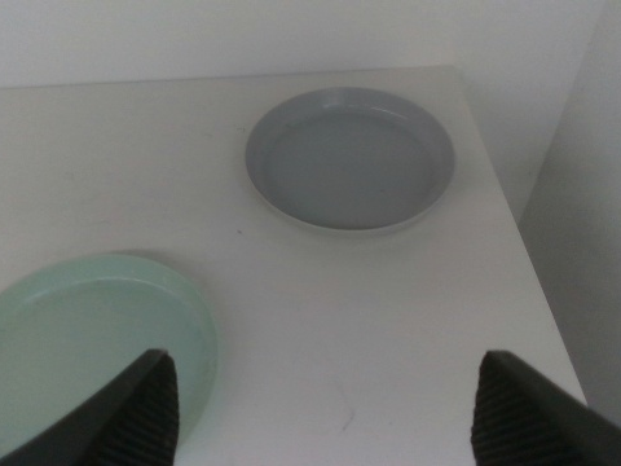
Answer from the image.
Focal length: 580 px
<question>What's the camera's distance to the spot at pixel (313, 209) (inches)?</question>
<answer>The camera is 19.8in from the spot at pixel (313, 209).</answer>
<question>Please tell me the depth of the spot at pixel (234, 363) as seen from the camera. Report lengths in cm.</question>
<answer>The depth is 41.4cm.</answer>
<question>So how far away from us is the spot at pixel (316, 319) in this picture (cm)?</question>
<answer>About 43.7cm from the camera.</answer>
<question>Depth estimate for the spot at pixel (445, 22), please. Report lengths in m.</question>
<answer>Somewhere near 0.601m.</answer>
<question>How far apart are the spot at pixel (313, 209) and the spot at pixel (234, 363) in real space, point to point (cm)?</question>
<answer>Just about 15.5cm.</answer>
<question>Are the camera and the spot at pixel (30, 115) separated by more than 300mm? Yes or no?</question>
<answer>yes</answer>
